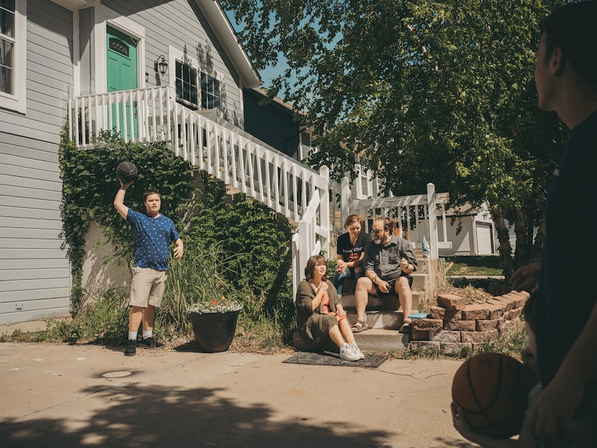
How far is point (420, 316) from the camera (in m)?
6.09
